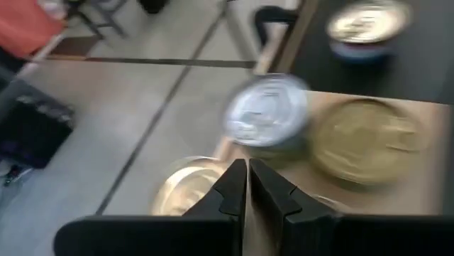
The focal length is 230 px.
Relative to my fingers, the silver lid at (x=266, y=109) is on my right.
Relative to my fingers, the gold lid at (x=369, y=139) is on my right.
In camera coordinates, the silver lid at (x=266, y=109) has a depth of 220 millimeters.
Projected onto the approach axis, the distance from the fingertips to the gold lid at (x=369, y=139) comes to 87 millimeters.
